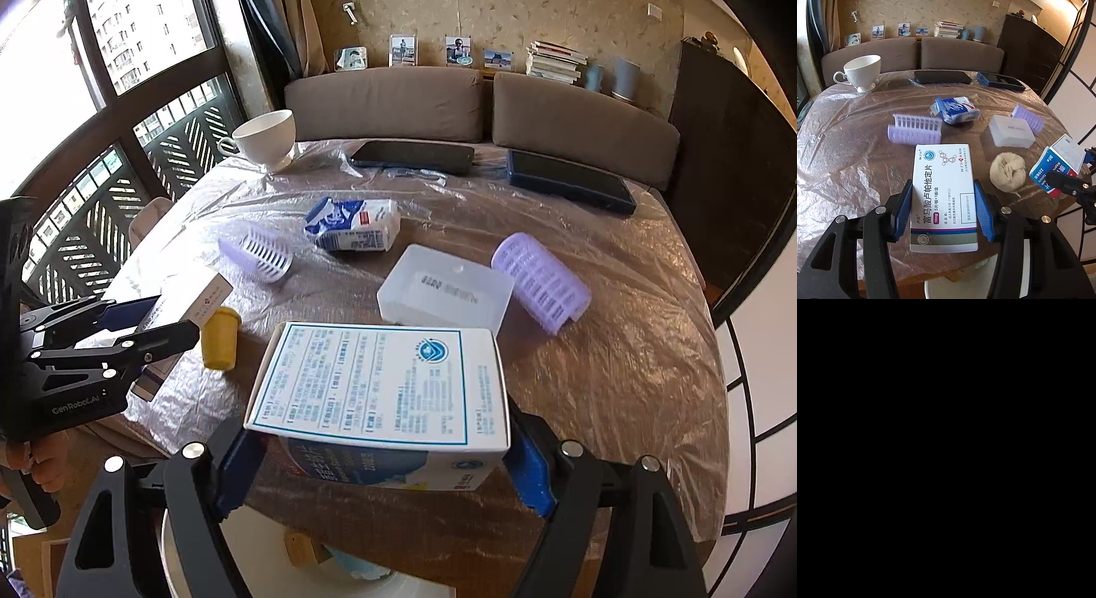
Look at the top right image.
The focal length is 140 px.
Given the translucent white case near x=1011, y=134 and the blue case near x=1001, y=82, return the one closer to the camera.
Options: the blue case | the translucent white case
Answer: the translucent white case
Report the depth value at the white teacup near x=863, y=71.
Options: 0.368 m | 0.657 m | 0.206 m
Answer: 0.206 m
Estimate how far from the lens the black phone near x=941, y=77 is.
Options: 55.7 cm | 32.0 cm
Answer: 32.0 cm
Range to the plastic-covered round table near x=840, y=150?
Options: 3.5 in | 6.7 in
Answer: 6.7 in
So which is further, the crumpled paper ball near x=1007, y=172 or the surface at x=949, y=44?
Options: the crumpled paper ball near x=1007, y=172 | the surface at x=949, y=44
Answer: the surface at x=949, y=44
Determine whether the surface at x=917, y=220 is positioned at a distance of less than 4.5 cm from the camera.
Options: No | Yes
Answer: No
